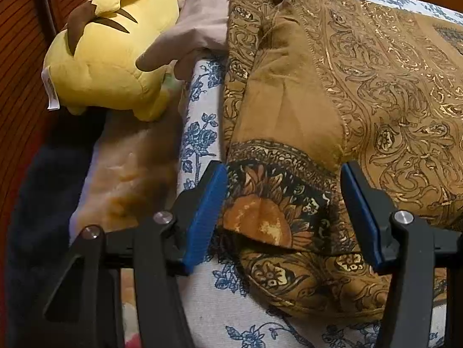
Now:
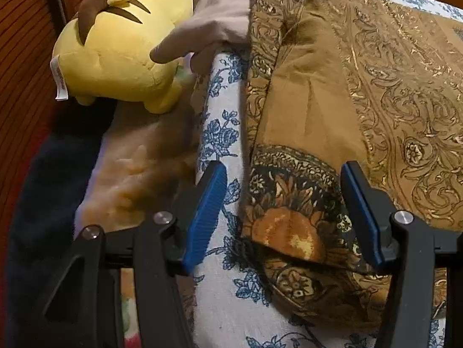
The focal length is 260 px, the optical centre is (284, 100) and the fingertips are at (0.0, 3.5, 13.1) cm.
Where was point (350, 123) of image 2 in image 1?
[324, 114]
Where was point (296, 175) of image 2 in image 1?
[266, 163]
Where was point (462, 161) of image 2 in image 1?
[431, 149]
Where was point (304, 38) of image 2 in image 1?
[279, 42]
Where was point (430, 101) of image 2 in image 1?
[406, 91]
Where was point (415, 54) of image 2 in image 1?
[392, 52]
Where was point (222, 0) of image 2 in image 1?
[203, 8]
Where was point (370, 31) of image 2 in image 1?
[346, 32]
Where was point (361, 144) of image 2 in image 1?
[337, 128]
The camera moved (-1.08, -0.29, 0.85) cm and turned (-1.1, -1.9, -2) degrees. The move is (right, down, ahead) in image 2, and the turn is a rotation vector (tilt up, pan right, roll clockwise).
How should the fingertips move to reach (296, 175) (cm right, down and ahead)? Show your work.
Match in image 1: (266, 163)
Lens distortion: small
Corrected for the turn = (266, 163) rotated by (1.1, 1.9, 2) degrees = (273, 157)
Shift in x = 273 - 296 = -23 px
Pixels from centre = 273 - 284 = -11 px
Depth = (focal length · move right - pixels from centre · move ahead) / shift = (260 · (-1.08) - (-11) · 0.85) / (-23) = (-280.8 - (-9.35)) / (-23) = -271.45 / (-23) = 11.8 cm
Right of the camera = (x - centre x) · depth / focal length = (296 - 284) · 11.8 / 260 = 0.5 cm
Down from the camera = (y - centre y) · depth / focal length = (175 - 100) · 11.8 / 260 = 3.4 cm
Offset = (right, down, depth) - fingertips = (0.5, 3.4, 11.8) - (0.0, 3.5, 13.1) = (0.5, -0.1, -1.3) cm
Between the fingers? yes
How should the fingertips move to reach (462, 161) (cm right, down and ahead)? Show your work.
Match in image 1: (431, 149)
Lens distortion: too large to triangulate
Depth by eye ≈ 13.6 cm
Right of the camera ≈ 11.5 cm
Down from the camera ≈ 4.0 cm
Offset = (right, down, depth) - fingertips = (11.5, 4.0, 13.6) - (0.0, 3.5, 13.1) = (11.5, 0.5, 0.5) cm
Between the fingers? no
